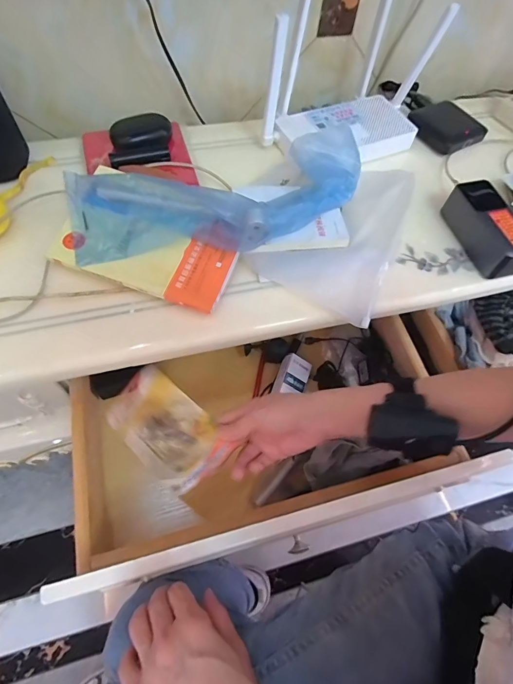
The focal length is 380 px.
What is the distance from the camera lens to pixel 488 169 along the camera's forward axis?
61.2 cm

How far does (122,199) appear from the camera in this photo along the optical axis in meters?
0.466

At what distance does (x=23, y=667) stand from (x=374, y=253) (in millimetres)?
899

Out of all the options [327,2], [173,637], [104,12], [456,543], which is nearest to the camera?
[173,637]

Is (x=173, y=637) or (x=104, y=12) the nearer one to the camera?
(x=173, y=637)

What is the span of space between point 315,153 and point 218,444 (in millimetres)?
369

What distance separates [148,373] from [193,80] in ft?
1.595

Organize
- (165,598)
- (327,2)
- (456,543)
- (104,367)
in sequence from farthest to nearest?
(327,2)
(104,367)
(456,543)
(165,598)

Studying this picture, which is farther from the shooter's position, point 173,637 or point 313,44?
point 313,44

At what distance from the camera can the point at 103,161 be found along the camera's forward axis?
0.533 metres

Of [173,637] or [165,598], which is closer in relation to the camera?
[173,637]

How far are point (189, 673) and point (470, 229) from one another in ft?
1.830

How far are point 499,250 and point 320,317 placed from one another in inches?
9.72

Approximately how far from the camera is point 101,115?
62.7 cm

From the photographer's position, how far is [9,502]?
780 mm

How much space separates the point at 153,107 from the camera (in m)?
0.633

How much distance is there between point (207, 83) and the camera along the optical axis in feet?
2.075

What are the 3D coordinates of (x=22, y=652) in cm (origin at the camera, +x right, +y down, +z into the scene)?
(-41.2, 54.8, 67.0)

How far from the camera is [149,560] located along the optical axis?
360 millimetres

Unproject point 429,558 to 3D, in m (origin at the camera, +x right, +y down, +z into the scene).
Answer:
(0.160, 0.200, 0.350)

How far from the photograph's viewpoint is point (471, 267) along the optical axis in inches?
20.16

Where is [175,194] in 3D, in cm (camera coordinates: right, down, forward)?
(-9.6, -17.5, 45.1)

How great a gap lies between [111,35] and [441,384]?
0.632 m
